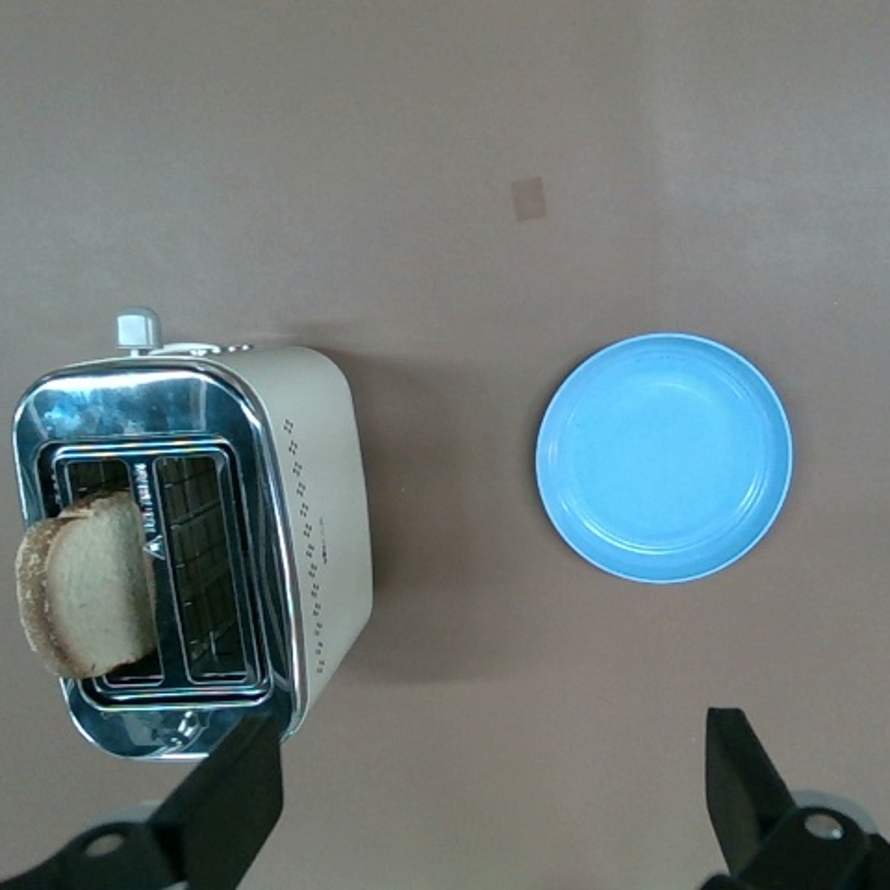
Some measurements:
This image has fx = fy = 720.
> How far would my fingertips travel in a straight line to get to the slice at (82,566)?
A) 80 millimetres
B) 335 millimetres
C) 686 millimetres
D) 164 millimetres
B
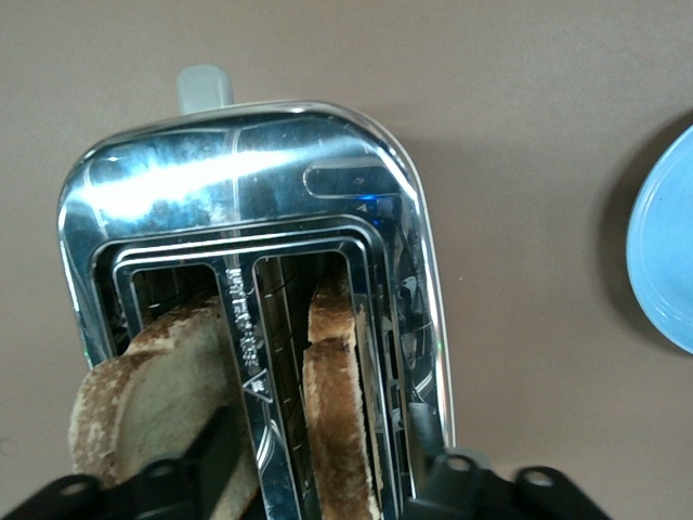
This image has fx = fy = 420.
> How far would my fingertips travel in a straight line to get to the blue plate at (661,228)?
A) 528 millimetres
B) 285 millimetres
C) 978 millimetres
B
